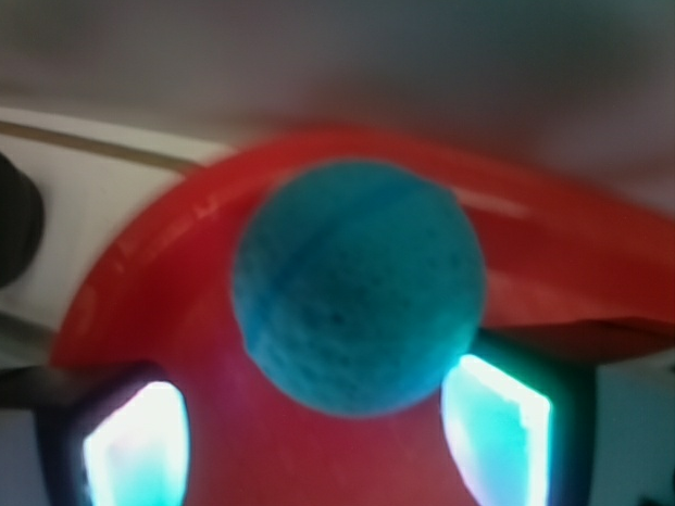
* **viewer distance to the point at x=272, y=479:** 9 centimeters
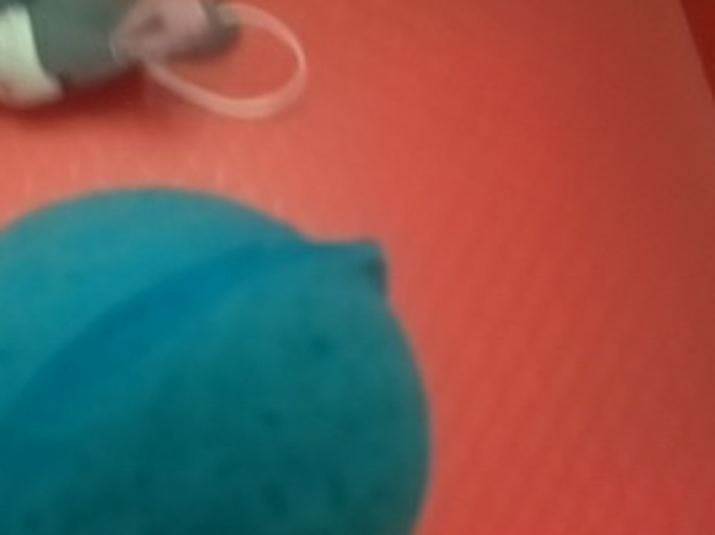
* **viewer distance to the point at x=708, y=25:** 27 centimeters
